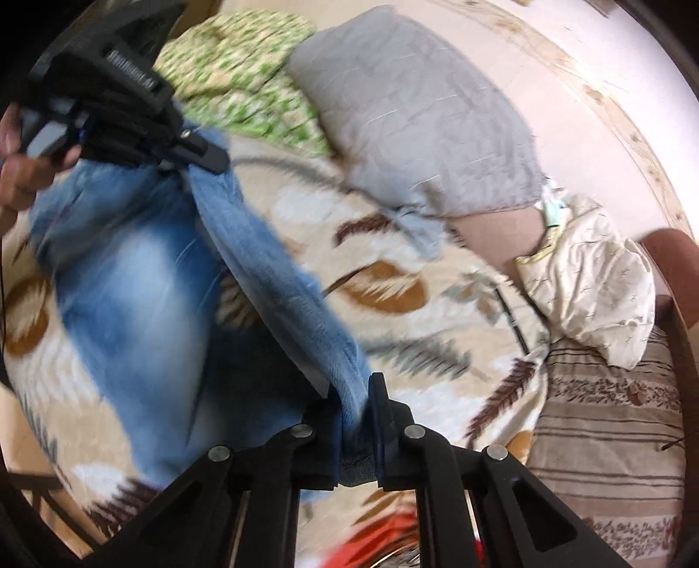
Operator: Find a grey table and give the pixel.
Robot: I can't see the grey table here.
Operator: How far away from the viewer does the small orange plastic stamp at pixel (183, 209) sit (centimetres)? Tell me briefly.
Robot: This photo doesn't show any small orange plastic stamp.
